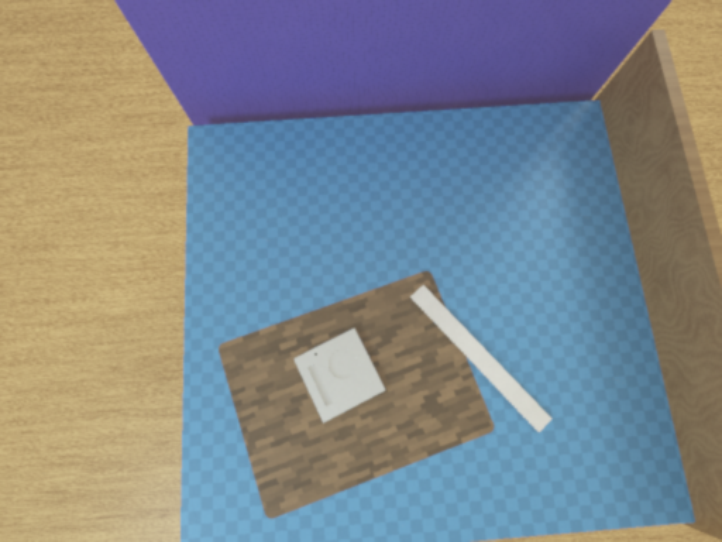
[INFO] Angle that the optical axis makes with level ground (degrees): 76
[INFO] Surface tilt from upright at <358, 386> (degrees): 90
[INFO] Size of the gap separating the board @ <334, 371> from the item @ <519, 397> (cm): 10.9
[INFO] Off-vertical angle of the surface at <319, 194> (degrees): 90
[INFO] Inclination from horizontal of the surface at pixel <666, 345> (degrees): 90
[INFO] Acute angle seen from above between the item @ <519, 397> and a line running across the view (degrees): 48
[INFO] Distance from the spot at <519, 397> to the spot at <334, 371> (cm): 29.9
